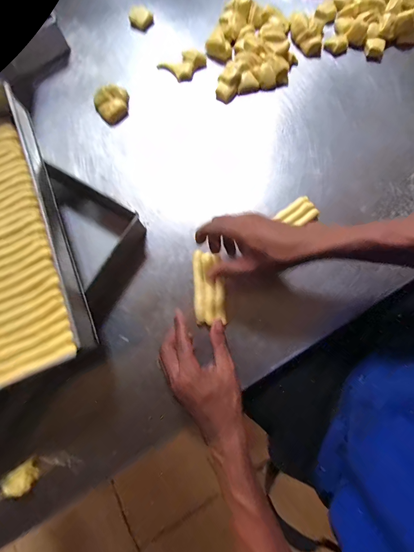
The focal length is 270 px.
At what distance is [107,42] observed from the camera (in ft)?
1.800

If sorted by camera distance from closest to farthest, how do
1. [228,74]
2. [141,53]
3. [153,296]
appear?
[153,296]
[228,74]
[141,53]

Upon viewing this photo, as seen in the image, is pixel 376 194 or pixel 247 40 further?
pixel 247 40

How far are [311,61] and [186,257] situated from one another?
49.2 cm

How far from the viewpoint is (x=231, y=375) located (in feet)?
1.144

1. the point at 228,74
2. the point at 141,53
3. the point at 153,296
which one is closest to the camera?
the point at 153,296

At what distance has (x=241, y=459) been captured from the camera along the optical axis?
32.3 cm

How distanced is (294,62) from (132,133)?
1.180 feet

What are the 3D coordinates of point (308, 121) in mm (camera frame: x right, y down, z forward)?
(197, -300, 479)

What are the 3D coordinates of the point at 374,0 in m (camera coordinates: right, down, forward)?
(0.343, -0.566, 0.475)

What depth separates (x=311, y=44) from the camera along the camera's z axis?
500 millimetres

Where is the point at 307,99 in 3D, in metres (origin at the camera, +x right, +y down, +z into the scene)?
(0.201, -0.352, 0.488)

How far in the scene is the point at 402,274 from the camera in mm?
357

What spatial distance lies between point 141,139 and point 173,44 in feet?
0.788

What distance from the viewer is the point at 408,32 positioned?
1.560 ft

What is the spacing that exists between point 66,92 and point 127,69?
13.2 centimetres

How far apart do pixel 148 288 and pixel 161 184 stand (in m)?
0.187

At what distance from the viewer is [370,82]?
479 mm

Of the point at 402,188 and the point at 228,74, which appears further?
the point at 228,74

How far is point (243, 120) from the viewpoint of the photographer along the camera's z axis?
1.600ft

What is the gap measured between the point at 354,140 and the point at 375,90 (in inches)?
4.95

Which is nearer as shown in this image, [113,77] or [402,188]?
[402,188]

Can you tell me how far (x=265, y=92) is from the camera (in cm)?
49.4
